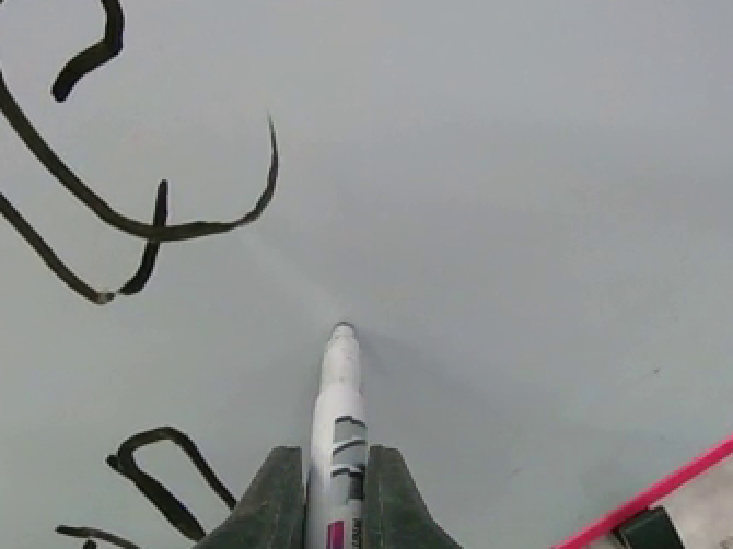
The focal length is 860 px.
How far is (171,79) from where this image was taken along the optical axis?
0.527 ft

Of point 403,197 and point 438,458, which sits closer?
point 403,197

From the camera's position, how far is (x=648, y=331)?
211 millimetres

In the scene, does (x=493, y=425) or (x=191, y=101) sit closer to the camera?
(x=191, y=101)

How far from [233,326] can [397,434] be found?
5.0cm

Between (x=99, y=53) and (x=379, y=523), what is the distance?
0.324ft

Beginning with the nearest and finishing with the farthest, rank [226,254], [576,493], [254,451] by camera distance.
[226,254], [254,451], [576,493]

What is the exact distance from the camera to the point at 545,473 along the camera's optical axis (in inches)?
8.76

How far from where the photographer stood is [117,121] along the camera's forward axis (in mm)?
162

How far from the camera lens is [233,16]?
0.16 meters

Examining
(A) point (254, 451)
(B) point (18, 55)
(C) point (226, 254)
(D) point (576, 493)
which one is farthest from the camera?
(D) point (576, 493)

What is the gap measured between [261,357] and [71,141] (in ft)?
0.20

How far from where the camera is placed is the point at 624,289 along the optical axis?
20.4cm

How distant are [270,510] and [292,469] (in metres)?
0.02

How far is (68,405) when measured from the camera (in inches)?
7.22

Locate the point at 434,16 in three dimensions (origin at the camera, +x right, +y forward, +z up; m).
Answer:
(0.013, 0.167, 0.048)

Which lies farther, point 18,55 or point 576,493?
point 576,493

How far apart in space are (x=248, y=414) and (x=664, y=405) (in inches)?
4.29

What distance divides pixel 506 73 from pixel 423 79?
17 mm

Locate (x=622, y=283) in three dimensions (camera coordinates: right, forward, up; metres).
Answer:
(0.061, 0.203, -0.002)

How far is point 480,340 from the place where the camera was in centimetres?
20.1

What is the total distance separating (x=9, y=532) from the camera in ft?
0.63

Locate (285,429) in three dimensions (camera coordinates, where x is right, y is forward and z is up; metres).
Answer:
(-0.019, 0.199, -0.036)
